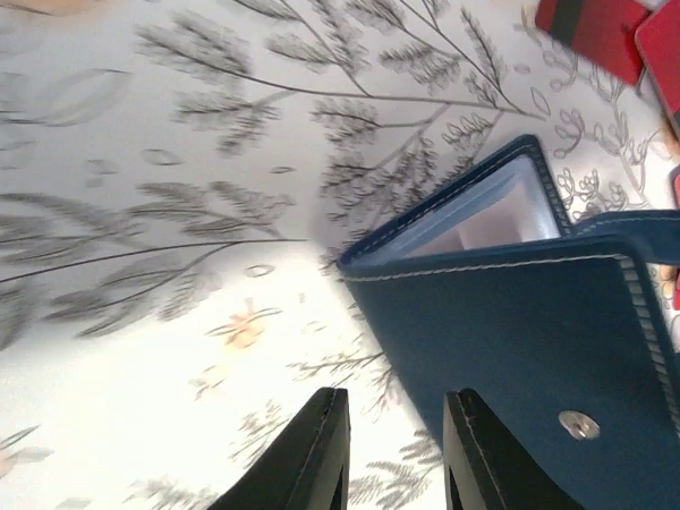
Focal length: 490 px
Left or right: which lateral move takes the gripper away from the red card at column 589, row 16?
Left
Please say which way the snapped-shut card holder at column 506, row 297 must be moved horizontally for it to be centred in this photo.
Left
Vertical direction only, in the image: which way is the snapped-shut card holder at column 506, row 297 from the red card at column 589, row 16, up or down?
Down
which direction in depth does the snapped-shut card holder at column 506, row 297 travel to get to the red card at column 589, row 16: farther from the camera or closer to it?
Farther
